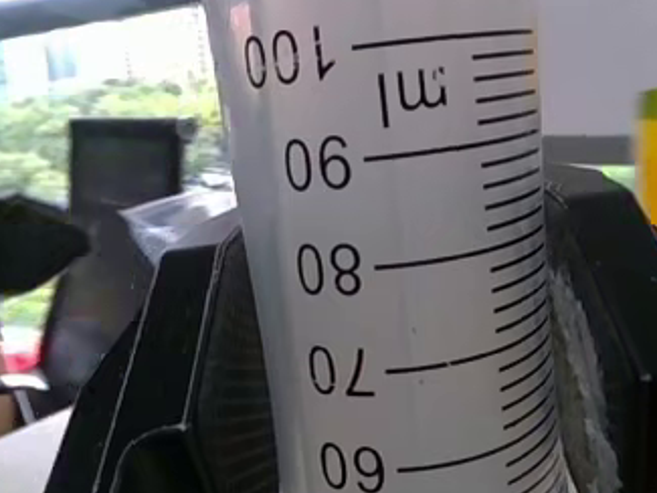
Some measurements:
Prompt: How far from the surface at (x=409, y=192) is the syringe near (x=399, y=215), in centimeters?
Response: Estimated: 0.2 centimeters.

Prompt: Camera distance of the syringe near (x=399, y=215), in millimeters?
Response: I'd estimate 73 millimeters.

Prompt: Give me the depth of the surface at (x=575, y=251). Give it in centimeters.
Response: Its depth is about 7.5 centimeters.

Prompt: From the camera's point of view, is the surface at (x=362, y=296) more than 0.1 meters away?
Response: nope

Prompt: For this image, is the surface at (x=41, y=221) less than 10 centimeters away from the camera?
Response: nope

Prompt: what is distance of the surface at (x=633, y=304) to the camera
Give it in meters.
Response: Depth: 0.067 meters.

